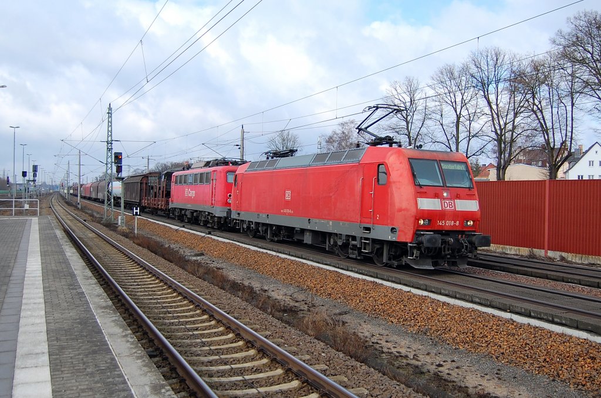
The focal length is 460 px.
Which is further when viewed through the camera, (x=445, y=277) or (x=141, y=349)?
(x=445, y=277)

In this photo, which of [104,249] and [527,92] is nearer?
[104,249]

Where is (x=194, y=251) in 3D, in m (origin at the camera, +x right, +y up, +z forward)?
(-3.99, -1.99, 17.20)

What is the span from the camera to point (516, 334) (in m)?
6.95

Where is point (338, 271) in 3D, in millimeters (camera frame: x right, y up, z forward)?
(994, -1911, 11992)

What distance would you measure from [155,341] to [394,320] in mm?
4065

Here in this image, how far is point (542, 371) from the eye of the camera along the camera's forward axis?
19.0 feet

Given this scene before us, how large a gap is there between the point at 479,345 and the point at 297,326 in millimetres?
2765

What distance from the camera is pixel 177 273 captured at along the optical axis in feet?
38.6

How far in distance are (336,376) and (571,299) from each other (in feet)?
20.2

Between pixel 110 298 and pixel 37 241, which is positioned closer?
pixel 110 298

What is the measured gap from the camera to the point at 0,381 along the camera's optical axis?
468cm

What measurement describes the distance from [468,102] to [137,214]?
23764 millimetres

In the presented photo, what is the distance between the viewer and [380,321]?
8141 millimetres

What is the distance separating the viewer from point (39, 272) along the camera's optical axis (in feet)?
35.7

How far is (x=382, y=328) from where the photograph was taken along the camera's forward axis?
25.5ft

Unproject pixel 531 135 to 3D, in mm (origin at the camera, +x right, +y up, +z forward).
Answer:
(15499, 4254, 30656)

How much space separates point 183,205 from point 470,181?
20237 millimetres

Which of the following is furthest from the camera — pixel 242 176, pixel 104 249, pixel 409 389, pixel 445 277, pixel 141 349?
pixel 242 176

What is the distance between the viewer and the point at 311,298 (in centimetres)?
984

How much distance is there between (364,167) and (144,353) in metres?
8.13

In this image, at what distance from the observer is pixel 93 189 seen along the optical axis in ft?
208

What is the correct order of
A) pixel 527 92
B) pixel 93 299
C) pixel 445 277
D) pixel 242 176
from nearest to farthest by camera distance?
pixel 93 299, pixel 445 277, pixel 242 176, pixel 527 92
